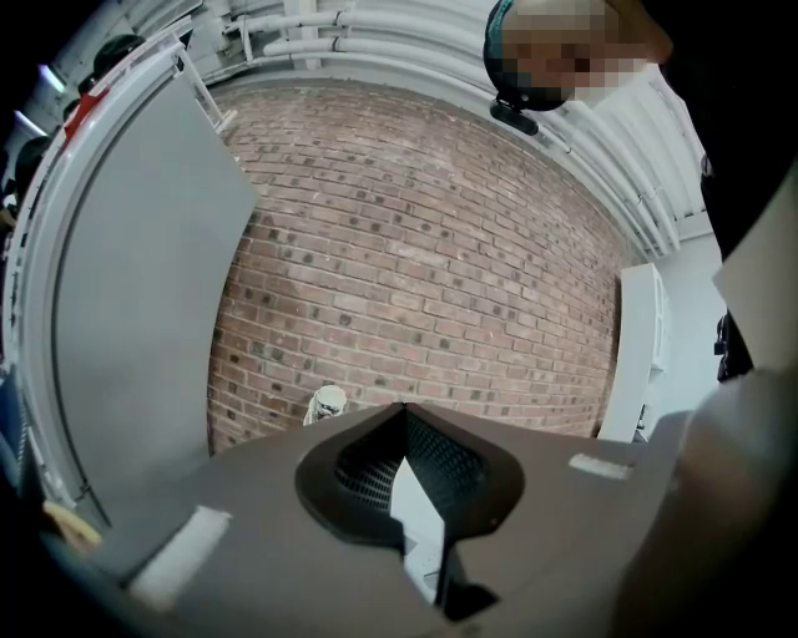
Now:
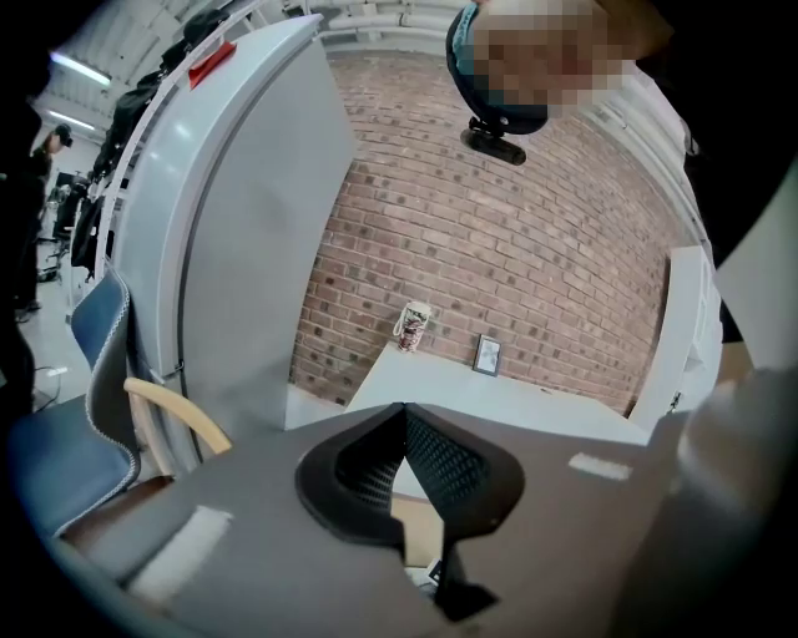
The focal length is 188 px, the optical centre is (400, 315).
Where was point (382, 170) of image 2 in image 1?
[288, 221]
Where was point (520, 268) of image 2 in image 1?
[454, 328]
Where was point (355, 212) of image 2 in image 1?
[257, 275]
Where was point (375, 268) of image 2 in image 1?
[281, 343]
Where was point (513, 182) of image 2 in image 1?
[442, 226]
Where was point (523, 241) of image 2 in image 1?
[455, 295]
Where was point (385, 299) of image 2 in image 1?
[296, 380]
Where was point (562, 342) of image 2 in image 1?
[511, 397]
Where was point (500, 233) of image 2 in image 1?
[428, 290]
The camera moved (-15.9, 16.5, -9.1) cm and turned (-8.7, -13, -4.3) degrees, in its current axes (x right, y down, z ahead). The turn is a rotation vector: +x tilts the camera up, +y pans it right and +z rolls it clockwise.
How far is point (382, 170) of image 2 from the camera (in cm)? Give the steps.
Match in image 1: (288, 221)
Lens distortion: too large to triangulate
Estimated depth ≈ 67.8 cm
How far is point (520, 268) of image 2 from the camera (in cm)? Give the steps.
Match in image 1: (454, 328)
Lens distortion: too large to triangulate
Estimated depth ≈ 69.4 cm
